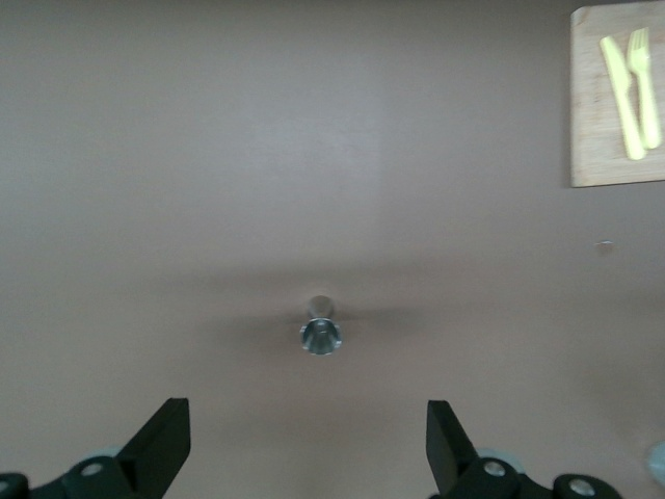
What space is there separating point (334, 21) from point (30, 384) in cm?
67.6

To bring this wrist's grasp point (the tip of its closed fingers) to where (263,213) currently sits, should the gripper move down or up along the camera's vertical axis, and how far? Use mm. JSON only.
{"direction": "up", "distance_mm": 119}

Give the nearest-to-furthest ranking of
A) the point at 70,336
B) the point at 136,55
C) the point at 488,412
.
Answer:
1. the point at 136,55
2. the point at 70,336
3. the point at 488,412

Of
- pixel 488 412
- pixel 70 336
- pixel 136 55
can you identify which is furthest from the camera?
pixel 488 412

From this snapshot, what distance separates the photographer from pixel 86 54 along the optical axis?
0.52 m

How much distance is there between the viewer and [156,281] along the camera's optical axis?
576mm

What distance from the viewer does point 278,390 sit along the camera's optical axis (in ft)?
2.01

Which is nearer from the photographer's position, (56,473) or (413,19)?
(413,19)

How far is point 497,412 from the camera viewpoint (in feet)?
2.09

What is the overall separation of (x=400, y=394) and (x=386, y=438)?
77 millimetres

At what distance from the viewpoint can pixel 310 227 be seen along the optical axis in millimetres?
575

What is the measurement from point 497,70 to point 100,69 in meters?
0.54

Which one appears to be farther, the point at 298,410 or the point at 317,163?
the point at 298,410

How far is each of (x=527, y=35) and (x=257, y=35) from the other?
0.37 m

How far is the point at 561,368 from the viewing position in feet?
2.06

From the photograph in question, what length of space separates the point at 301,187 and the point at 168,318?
0.892 ft

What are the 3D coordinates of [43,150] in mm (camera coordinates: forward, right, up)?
(540, -396, 140)

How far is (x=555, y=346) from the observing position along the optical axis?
24.52 inches

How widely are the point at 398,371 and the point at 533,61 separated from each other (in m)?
0.48

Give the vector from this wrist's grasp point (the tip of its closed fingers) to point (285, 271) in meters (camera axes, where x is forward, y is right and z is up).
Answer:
(0.419, -0.063, 0.036)

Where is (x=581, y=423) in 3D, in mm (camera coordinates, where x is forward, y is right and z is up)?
(647, 398, -275)

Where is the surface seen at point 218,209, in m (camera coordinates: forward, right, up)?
(0.564, -0.164, 0.062)

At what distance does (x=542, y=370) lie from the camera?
0.63m

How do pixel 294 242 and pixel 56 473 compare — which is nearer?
pixel 294 242

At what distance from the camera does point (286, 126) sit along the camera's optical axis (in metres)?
0.55

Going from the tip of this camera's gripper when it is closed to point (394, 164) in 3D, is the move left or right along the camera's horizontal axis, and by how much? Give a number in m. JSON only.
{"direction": "right", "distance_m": 0.092}

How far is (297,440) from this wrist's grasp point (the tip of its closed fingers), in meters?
0.52
